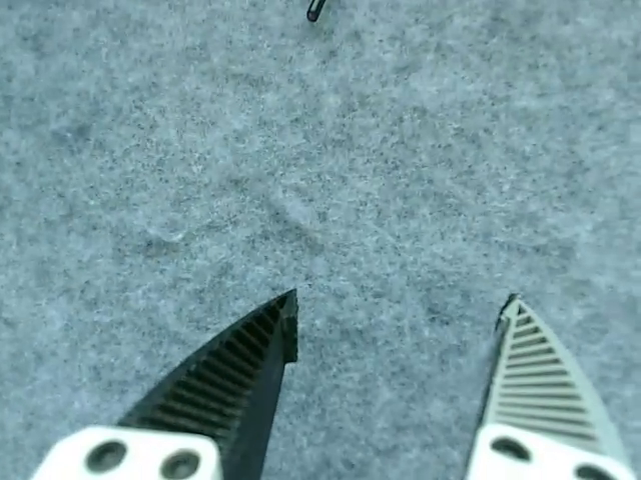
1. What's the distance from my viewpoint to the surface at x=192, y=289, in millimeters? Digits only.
135
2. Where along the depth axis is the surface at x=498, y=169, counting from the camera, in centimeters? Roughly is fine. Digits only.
13
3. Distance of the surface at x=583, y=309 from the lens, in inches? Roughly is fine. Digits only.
5
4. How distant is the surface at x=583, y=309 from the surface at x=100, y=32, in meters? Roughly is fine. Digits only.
0.16
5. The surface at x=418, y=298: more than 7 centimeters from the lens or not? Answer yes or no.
yes
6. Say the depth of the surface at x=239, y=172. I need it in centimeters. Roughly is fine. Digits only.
13
